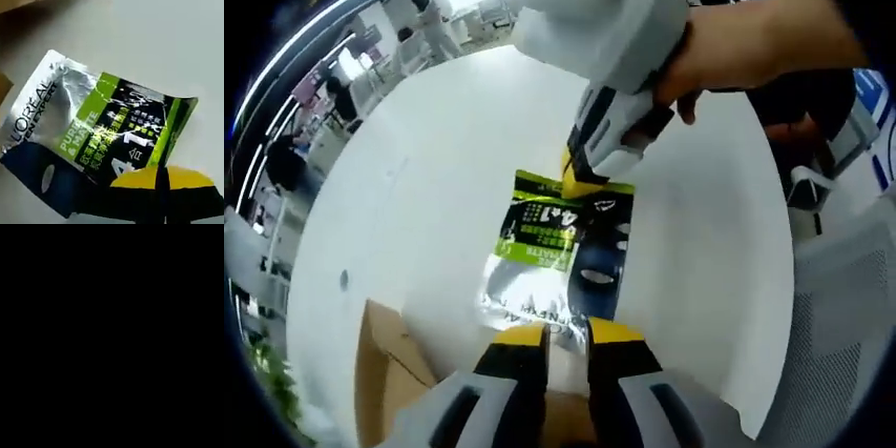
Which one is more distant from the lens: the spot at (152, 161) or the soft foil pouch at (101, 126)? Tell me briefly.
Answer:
The soft foil pouch at (101, 126) is more distant.
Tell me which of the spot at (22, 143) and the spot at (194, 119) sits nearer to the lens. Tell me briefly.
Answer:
That's the spot at (194, 119).
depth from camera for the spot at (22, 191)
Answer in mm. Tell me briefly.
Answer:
Approximately 148 mm.
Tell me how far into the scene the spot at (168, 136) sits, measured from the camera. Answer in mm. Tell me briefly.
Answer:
That's 129 mm.
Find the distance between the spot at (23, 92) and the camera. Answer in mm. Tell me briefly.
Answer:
The camera is 181 mm from the spot at (23, 92).
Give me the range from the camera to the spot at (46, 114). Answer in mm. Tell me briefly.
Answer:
I'd estimate 166 mm.
